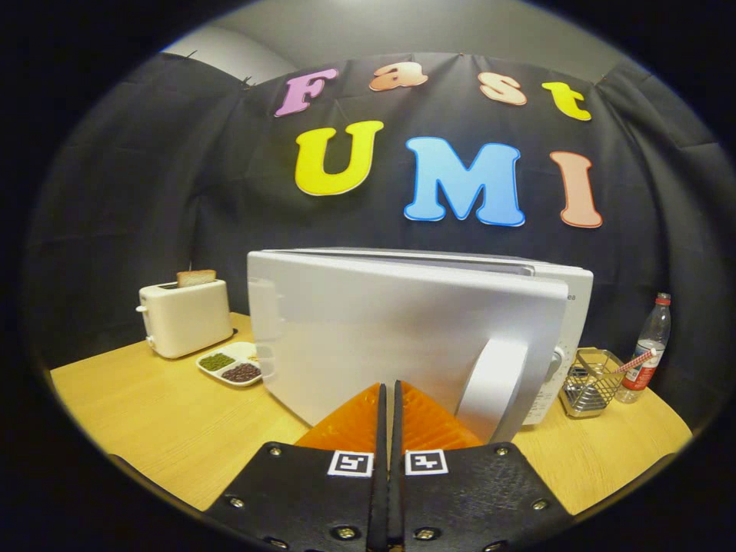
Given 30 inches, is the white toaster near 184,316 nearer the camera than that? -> Yes.
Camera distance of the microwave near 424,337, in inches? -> I'd estimate 5.3 inches.
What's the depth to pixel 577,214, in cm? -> Maybe 51.4 centimeters.
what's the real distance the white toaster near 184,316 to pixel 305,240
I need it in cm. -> Straight line: 43.9 centimeters.
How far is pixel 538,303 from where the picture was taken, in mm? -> The camera is 104 millimeters from pixel 538,303.
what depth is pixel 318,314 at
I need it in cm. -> Depth: 19.0 centimeters.
